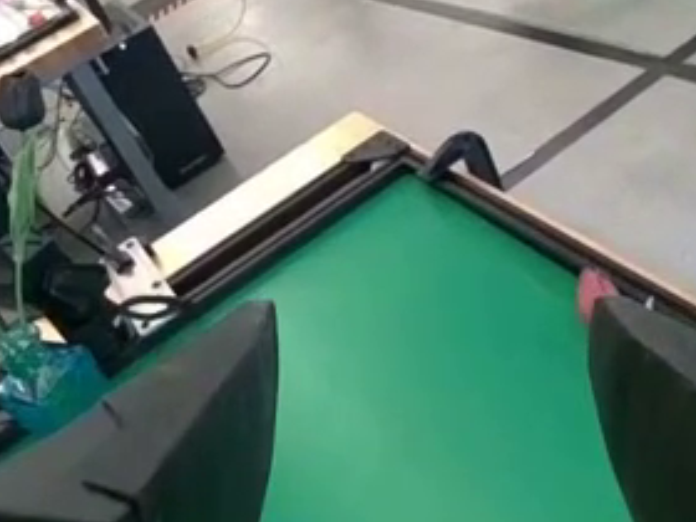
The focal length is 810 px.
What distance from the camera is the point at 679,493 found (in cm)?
8.4

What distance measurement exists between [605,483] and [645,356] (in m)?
0.475

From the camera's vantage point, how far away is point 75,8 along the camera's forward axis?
197.5 centimetres

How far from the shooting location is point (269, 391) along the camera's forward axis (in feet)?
0.347

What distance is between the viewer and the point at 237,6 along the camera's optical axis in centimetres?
405.5

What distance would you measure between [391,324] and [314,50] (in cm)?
276.4

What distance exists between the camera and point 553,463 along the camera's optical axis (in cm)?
55.0

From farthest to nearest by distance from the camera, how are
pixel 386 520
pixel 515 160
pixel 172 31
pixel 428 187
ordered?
pixel 172 31
pixel 515 160
pixel 428 187
pixel 386 520

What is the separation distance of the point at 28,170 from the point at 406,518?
39.4 cm

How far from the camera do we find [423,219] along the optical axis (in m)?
0.798

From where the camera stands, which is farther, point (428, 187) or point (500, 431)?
point (428, 187)

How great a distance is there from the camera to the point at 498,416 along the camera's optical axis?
0.597 m

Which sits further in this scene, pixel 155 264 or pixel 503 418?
pixel 155 264

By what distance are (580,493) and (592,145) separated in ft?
5.765

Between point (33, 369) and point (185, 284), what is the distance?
0.203 metres

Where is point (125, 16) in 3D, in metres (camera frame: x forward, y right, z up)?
(2.623, -0.737, 0.813)

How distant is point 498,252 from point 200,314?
1.006 ft

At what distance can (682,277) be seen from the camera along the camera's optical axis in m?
1.703

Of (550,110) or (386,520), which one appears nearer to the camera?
(386,520)

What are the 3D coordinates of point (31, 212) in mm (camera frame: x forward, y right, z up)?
(680, -267, 42)

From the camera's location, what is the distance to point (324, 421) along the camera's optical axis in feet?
2.160

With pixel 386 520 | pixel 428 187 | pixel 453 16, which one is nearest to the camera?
pixel 386 520

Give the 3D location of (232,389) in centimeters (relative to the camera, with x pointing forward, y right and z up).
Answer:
(8.5, -1.2, -1.3)
